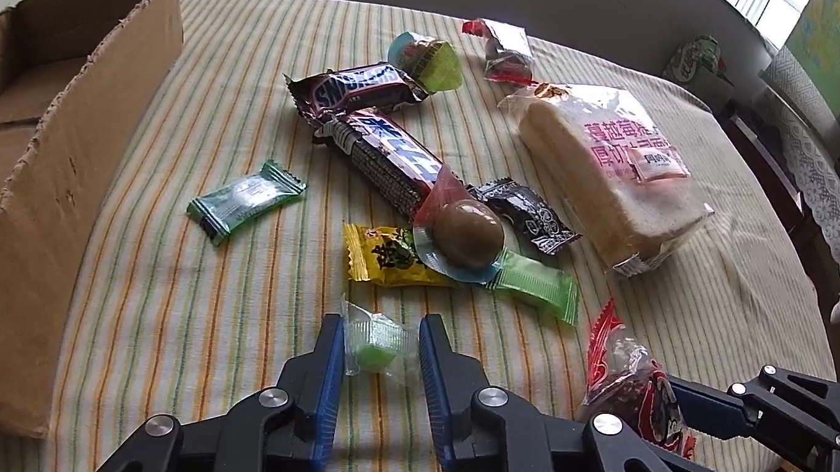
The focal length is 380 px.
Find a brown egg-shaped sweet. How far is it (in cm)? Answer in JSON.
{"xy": [467, 231], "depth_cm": 14.0}
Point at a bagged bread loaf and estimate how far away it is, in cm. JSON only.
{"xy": [636, 200], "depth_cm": 15.7}
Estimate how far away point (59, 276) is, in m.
0.097
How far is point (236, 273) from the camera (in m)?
0.132
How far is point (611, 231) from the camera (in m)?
0.157
